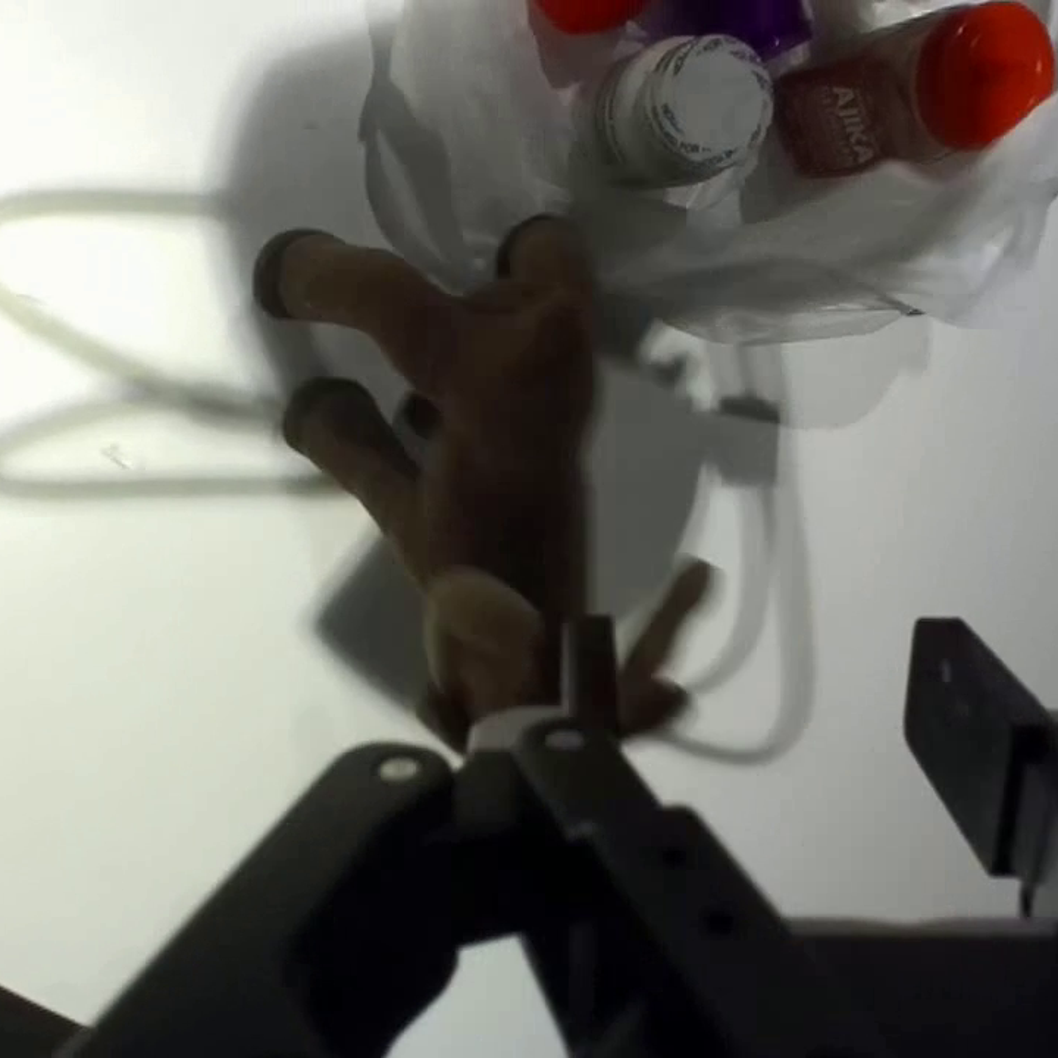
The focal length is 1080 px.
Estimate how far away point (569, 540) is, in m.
0.337
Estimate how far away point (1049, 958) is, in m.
0.093
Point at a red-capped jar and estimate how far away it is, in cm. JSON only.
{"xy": [907, 88], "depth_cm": 35.2}
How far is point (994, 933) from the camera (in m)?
0.097
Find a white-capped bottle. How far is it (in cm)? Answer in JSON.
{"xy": [689, 106], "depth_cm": 33.7}
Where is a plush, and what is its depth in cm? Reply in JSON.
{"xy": [510, 413], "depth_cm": 32.1}
